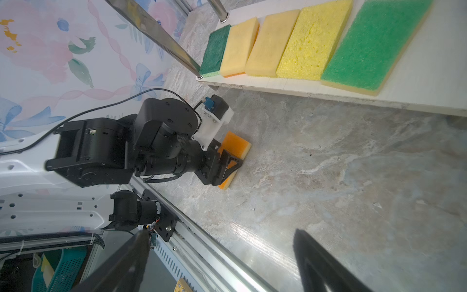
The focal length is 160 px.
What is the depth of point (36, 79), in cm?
47.4
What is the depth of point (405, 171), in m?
0.23
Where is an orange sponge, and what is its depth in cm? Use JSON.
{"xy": [234, 144], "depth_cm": 38.8}
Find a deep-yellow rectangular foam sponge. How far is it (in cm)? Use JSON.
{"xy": [242, 33], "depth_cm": 36.5}
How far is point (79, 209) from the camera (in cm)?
33.9
